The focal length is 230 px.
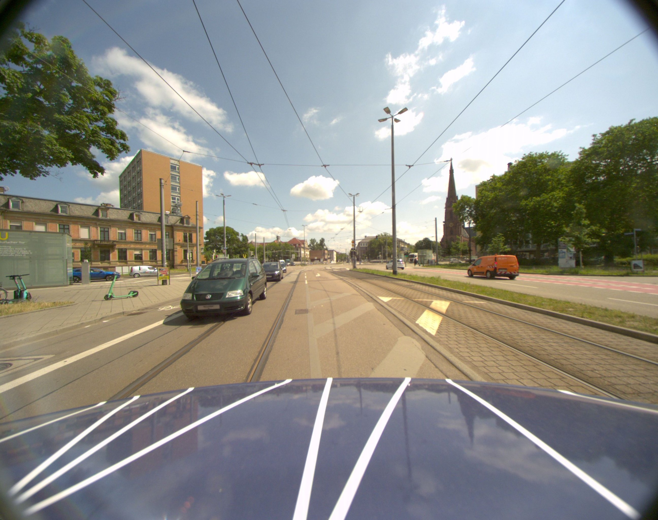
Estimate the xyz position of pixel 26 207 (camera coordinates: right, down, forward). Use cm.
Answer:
(-5237, -958, 3985)

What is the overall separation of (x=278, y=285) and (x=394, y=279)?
8.83 meters

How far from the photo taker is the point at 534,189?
122 feet

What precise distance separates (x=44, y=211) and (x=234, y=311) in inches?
2371

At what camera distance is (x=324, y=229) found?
2923 centimetres

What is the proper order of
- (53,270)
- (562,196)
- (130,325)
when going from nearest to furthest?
(130,325) < (53,270) < (562,196)

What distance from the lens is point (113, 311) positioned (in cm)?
849

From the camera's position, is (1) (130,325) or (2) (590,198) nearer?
(1) (130,325)

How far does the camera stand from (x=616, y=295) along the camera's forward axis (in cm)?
1030

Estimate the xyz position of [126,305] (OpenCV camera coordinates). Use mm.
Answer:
(-8386, 1778, 9517)

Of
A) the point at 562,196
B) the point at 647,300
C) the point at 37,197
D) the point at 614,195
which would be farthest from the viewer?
the point at 37,197

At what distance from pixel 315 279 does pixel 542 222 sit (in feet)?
129

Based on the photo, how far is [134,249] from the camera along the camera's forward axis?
49972 mm

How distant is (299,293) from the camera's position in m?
11.9

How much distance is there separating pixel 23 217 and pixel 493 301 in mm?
65673

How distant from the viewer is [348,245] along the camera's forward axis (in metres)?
36.9

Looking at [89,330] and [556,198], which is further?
[556,198]

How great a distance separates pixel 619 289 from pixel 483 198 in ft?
145

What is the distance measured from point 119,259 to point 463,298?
206 ft

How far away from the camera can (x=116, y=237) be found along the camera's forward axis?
157ft

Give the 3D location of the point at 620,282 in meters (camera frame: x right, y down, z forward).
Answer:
(19.40, 1.33, 15.46)

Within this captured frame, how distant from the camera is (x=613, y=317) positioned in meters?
5.86

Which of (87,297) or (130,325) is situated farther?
(87,297)
